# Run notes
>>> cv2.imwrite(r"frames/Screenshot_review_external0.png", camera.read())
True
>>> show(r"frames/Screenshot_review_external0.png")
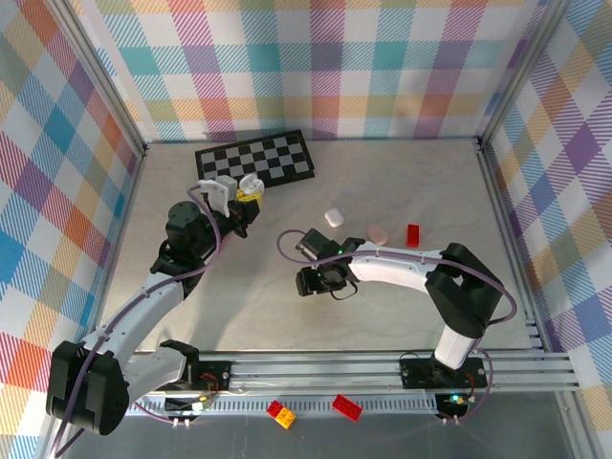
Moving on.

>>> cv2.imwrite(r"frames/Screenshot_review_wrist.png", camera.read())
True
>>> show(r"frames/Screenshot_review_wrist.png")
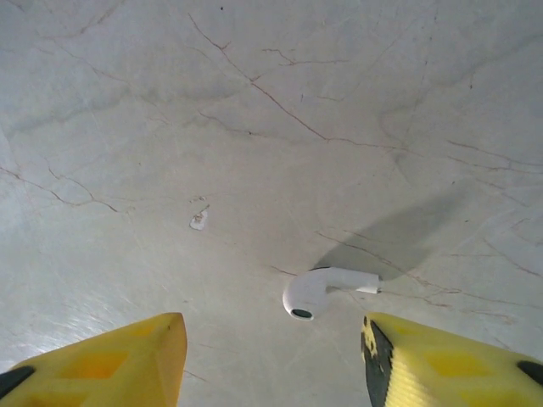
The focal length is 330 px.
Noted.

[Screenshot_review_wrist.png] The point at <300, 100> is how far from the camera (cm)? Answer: Approximately 10.6 centimeters.
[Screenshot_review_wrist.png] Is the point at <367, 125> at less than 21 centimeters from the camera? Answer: Yep.
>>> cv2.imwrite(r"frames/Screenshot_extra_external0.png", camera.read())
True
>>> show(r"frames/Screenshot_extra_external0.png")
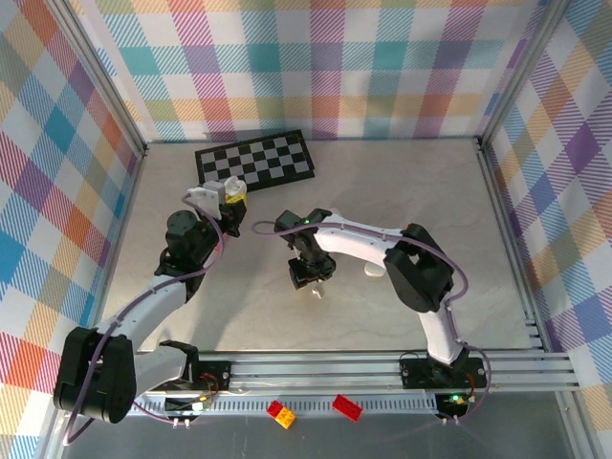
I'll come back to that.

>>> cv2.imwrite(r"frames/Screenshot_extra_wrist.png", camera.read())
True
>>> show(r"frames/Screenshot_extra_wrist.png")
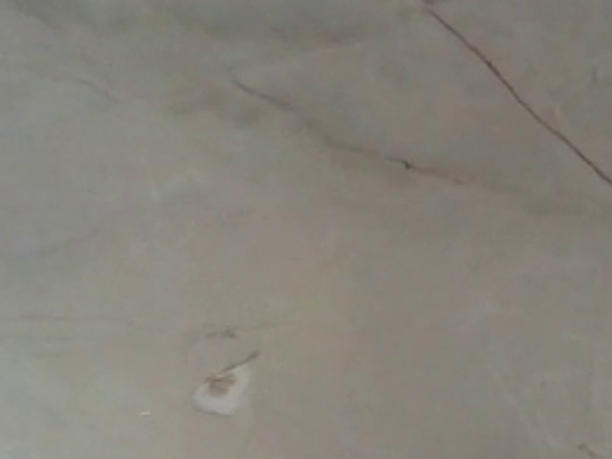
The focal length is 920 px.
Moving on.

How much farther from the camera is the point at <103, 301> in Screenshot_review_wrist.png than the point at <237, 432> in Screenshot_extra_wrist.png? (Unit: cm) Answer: 3.1 centimeters.
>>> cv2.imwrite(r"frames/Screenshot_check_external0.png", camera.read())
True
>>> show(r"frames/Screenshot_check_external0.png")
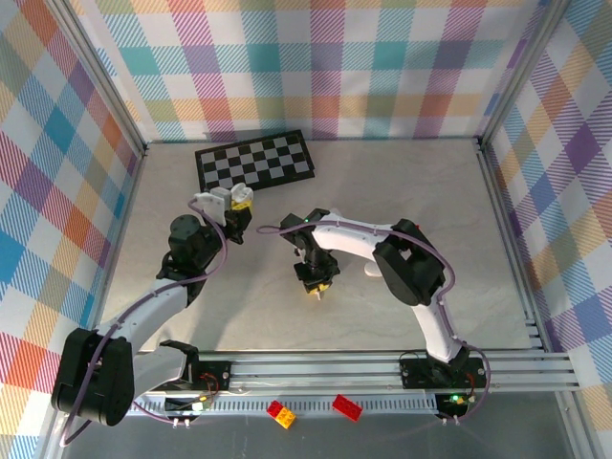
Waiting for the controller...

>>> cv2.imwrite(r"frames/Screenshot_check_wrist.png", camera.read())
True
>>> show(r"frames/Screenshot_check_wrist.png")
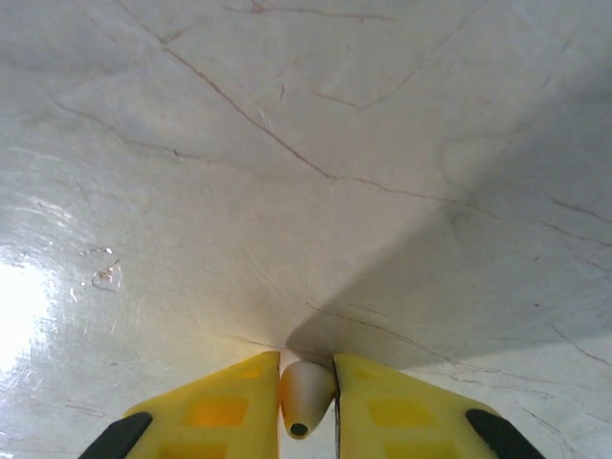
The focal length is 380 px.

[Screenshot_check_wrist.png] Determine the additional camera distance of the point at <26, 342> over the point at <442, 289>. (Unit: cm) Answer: Approximately 2.8 centimeters.
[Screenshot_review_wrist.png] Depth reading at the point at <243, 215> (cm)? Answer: Approximately 12.0 centimeters.
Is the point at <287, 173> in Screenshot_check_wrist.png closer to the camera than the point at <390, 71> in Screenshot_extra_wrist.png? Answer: Yep.
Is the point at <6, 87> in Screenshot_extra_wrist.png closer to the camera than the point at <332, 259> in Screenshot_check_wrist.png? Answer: Nope.
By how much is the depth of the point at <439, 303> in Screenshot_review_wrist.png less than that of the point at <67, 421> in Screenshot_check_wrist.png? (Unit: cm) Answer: 2.3 centimeters.
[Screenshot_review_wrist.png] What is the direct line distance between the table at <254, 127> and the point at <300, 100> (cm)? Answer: Approximately 1.8 centimeters.
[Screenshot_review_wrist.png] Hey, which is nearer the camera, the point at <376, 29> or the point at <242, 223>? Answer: The point at <376, 29>.
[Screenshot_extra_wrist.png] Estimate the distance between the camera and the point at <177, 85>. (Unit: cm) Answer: Approximately 9.9 centimeters.
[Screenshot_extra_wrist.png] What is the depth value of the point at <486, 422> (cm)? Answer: Approximately 10.7 centimeters.
